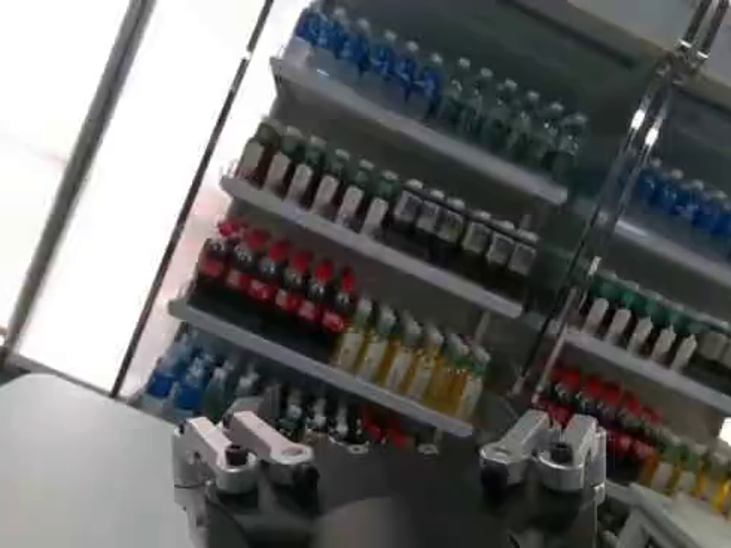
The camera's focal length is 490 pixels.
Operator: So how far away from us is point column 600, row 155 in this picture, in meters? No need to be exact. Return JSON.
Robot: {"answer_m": 1.3}
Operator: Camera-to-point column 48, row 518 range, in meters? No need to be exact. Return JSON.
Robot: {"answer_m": 0.4}
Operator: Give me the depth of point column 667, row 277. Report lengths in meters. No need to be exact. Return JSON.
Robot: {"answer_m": 1.6}
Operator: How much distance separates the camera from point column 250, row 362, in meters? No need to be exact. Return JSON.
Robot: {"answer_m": 1.5}
